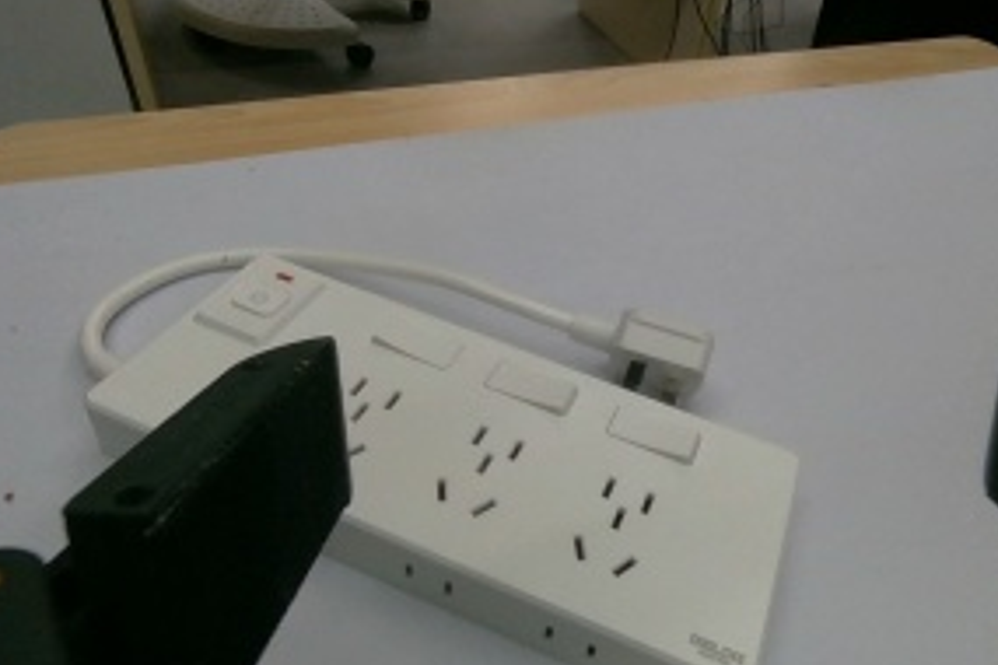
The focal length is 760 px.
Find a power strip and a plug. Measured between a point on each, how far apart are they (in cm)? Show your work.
Power strip: pixel (569, 509), depth ≈ 22.8 cm
Plug: pixel (656, 348), depth ≈ 27.4 cm
Offset in the image plane ≈ 5.6 cm
Depth offset = 27.4 - 22.8 = 4.6 cm
Straight-line distance = sqrt(offset in the image plane^2 + depth offset^2) = sqrt(5.6^2 + 4.6^2) = 7.2 cm
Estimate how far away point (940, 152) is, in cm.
48.9
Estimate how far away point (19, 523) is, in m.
0.23
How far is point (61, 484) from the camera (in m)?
0.24
